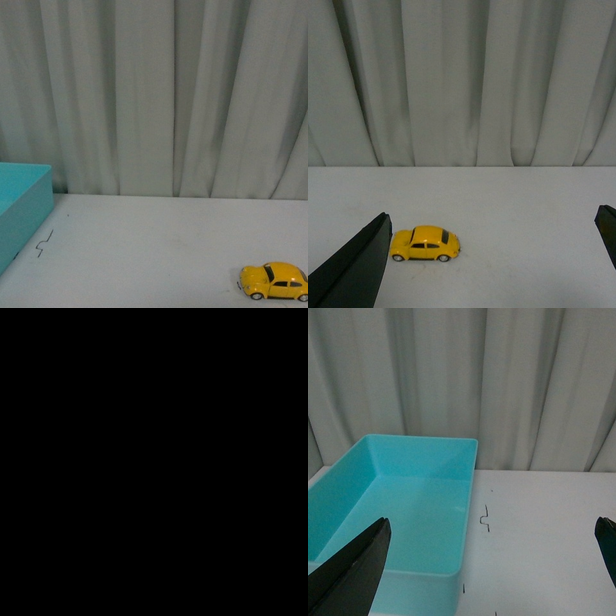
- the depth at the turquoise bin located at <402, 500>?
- Roughly 0.505 meters
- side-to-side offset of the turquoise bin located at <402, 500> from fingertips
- 0.134 meters left
